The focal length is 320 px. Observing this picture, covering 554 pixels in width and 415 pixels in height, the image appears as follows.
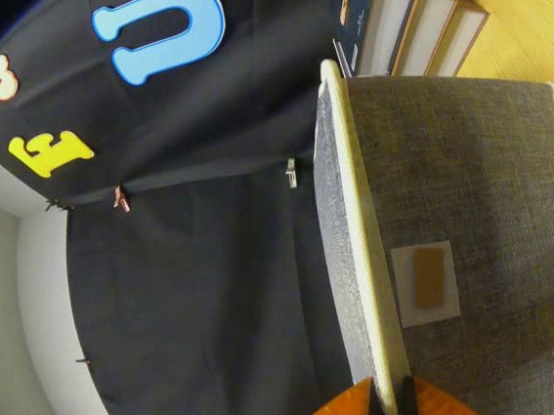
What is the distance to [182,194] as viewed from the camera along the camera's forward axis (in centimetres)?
131.3

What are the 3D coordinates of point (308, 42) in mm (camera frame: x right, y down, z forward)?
(34, -466, 698)

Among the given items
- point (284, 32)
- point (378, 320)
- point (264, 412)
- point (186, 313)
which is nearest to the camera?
point (378, 320)

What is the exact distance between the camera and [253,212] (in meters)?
1.219

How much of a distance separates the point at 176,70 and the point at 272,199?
66.0 centimetres

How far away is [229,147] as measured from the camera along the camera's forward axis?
1.112m

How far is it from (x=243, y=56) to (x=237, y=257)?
2.534 feet

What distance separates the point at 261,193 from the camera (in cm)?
123.8

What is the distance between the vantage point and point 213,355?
1.060 metres

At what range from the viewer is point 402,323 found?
124mm

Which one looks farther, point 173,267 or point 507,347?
point 173,267

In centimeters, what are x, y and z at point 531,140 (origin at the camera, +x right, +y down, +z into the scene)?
(14.1, -5.2, 14.0)

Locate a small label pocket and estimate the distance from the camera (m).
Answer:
[426, 279], 0.128 m

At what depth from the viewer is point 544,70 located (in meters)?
0.173

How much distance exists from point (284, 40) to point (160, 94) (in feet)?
1.267

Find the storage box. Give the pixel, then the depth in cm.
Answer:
(505,206), 13.2 cm

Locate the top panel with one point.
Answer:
(335, 256)

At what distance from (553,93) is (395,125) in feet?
0.450

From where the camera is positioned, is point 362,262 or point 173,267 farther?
point 173,267

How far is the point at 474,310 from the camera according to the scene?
12.2cm
